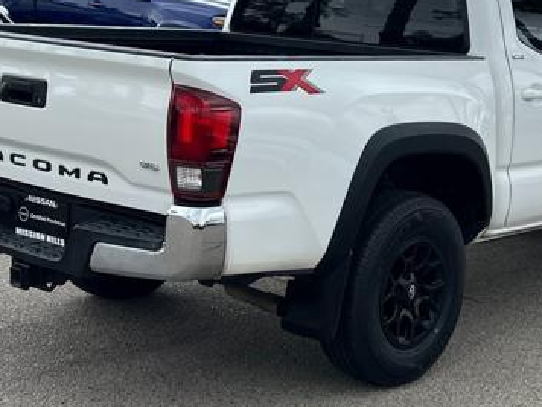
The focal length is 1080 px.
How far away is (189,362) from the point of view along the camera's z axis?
4.89 metres

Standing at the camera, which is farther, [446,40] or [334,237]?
[446,40]

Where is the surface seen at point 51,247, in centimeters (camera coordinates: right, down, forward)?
(-85, 17, 426)

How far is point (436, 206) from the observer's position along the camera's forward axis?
4579mm

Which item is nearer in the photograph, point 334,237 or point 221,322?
point 334,237

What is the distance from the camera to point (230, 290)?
4565mm

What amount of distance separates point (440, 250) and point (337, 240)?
0.67 m

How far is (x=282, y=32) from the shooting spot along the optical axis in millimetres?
5720

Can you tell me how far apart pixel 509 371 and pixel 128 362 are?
170 cm

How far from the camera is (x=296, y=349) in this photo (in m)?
5.11

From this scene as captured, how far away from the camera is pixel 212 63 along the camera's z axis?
3.70 m

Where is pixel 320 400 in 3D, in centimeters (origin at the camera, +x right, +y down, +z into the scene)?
(21, 81, 450)

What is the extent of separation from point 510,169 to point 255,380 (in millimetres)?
1521

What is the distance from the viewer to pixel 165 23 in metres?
13.2

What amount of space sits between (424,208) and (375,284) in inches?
16.3

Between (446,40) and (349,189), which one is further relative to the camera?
(446,40)

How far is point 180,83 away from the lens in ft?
12.2

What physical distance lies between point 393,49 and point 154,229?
5.80ft

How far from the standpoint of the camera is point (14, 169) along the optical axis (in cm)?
438

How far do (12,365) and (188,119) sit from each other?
1.69 metres

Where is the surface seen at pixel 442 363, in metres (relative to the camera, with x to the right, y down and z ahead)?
(0.78, 0.73, 4.95)

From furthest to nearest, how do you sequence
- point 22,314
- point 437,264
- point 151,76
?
point 22,314 > point 437,264 > point 151,76

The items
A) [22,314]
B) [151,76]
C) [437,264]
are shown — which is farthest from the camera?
[22,314]
